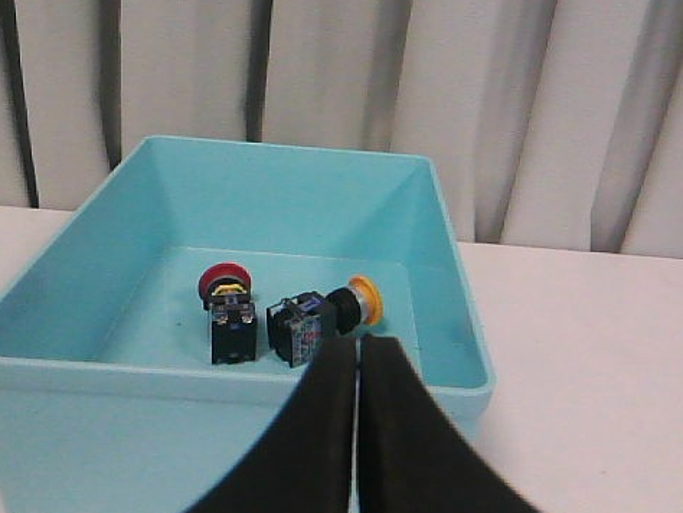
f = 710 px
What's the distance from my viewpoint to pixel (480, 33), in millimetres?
~571 millimetres

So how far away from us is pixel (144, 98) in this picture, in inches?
~23.9 inches

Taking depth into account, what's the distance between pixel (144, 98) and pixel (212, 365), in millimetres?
~260 millimetres

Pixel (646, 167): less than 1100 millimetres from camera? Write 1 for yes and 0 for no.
1

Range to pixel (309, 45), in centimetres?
~57.6 centimetres

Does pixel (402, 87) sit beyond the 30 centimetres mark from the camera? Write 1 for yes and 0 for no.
1

